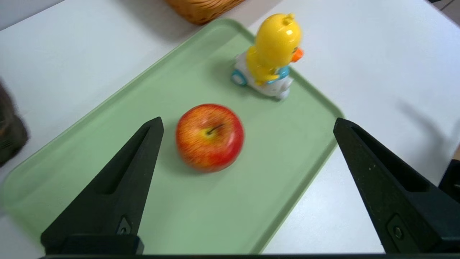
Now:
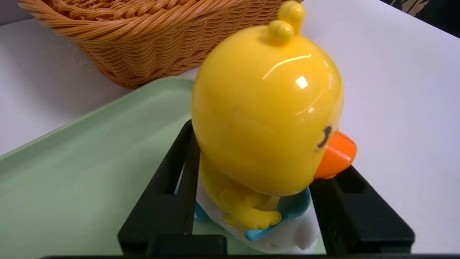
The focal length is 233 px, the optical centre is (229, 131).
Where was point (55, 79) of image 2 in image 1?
[154, 19]
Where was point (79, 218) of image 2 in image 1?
[194, 87]
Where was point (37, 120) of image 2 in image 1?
[156, 43]
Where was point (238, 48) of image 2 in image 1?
[272, 19]
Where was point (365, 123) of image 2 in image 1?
[324, 45]
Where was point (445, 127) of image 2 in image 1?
[367, 48]
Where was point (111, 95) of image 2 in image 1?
[188, 29]
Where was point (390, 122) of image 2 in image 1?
[338, 45]
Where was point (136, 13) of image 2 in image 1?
out of view
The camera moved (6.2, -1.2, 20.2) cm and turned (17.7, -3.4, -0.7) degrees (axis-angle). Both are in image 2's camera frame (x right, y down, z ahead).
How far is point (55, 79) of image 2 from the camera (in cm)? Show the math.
Match in image 1: (154, 19)
Lens distortion: small
Corrected for the turn = (154, 19) rotated by (-17.7, 3.4, 0.7) degrees = (176, 99)
Shift in x = 176 - 55 = 121 px
Pixels from centre = 176 - 229 = -53 px
Depth = (focal length * move right - pixels from centre * move ahead) / shift = (233 * 6.2 - (-53) * 20.2) / 121 = (1444.6 - (-1070.6)) / 121 = 2515.2 / 121 = 20.8 cm
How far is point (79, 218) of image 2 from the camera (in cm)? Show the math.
Match in image 1: (194, 87)
Lens distortion: small
Corrected for the turn = (194, 87) rotated by (-17.7, 3.4, 0.7) degrees = (209, 159)
Shift in x = 209 - 79 = 130 px
Pixels from centre = 209 - 229 = -20 px
Depth = (focal length * move right - pixels from centre * move ahead) / shift = (233 * 6.2 - (-20) * 20.2) / 130 = (1444.6 - (-404)) / 130 = 1848.6 / 130 = 14.2 cm
